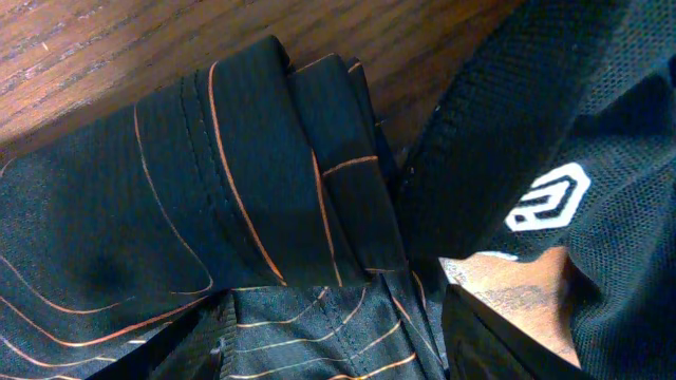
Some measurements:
In camera coordinates, the spot at pixel column 418, row 90 has a depth of 8 cm.
In camera coordinates, the spot at pixel column 33, row 193 has a depth of 7 cm.
In camera coordinates, the spot at pixel column 276, row 334 has a depth of 10 cm.
In camera coordinates, the spot at pixel column 596, row 350 has a depth of 10 cm.
In camera coordinates, the spot at pixel column 644, row 171 has a depth of 7 cm.
In camera coordinates, the spot at pixel column 141, row 26 has a depth of 7 cm.
The distance separating the spot at pixel column 644, row 171 and the spot at pixel column 418, row 90 is roughly 5 cm.
Relative to the camera, the spot at pixel column 40, row 53 sits at a depth of 7 cm.
